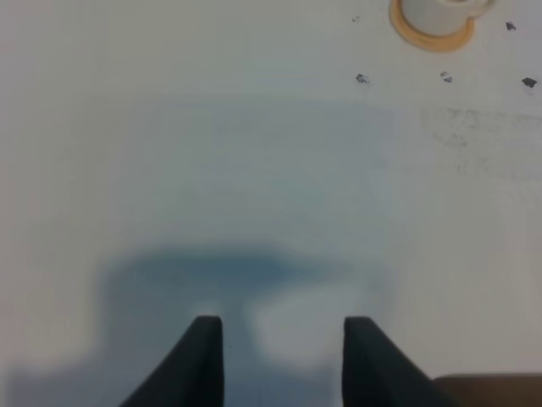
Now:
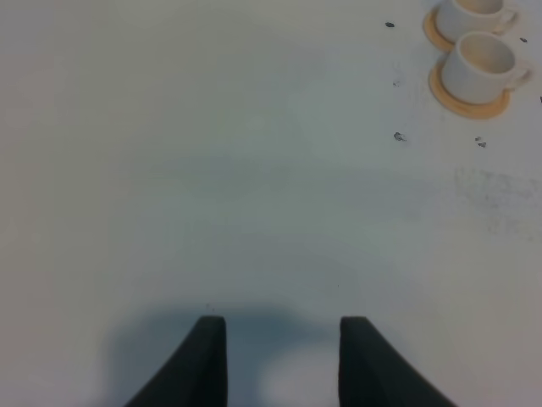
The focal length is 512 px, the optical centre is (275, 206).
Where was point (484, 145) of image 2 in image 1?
[450, 80]
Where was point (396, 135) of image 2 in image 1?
[359, 77]
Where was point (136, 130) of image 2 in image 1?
[77, 91]
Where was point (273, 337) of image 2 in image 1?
[246, 302]
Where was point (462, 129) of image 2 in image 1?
[427, 64]
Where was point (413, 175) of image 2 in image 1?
[379, 118]
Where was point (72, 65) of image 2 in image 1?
out of view
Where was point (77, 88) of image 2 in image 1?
[6, 49]
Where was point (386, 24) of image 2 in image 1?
out of view
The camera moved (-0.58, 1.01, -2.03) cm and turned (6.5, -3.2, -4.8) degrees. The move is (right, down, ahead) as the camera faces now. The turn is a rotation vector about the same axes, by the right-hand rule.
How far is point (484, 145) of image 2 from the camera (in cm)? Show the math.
Same point in image 1: (450, 80)
Lens distortion: small
With the camera's turn undone = (450, 80) rotated by (-6.5, 3.2, 4.8) degrees = (486, 154)
Parallax in y = 154 - 145 = 9 px, too small to triangulate
Depth by eye ≈ 43.7 cm
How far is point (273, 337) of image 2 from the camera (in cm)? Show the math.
Same point in image 1: (246, 302)
Lens distortion: small
With the camera's turn undone = (246, 302) rotated by (-6.5, 3.2, 4.8) degrees = (264, 362)
Parallax in y = 362 - 337 = 25 px
Pixels from centre = 362 - 206 = 156 px
Depth = (focal length * move down - pixels from centre * move ahead) / parallax = (512 * 1.01 - 156 * (-2.03)) / 25 = (517.12 - (-316.68)) / 25 = 833.8 / 25 = 33.4 cm
